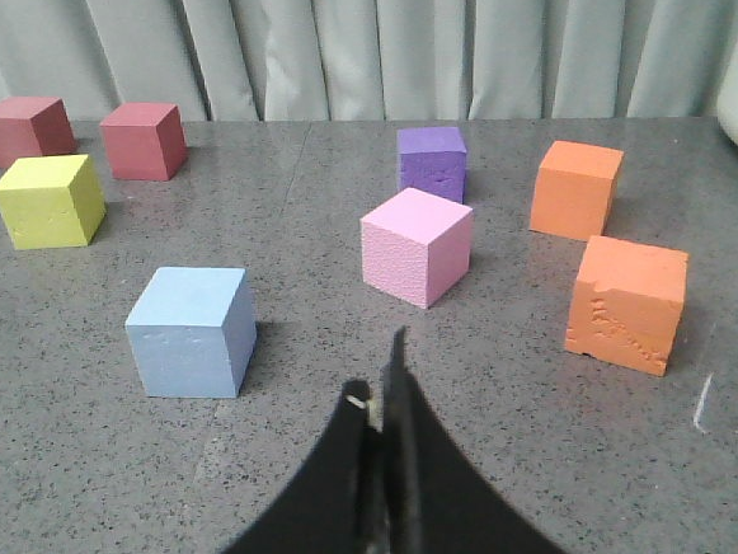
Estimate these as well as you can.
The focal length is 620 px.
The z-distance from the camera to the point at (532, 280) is 493 millimeters.
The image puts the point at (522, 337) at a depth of 440 millimeters.
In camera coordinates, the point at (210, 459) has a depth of 364 millimeters.
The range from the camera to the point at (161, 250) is 541 millimeters.
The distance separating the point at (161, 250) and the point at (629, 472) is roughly 396 millimeters.
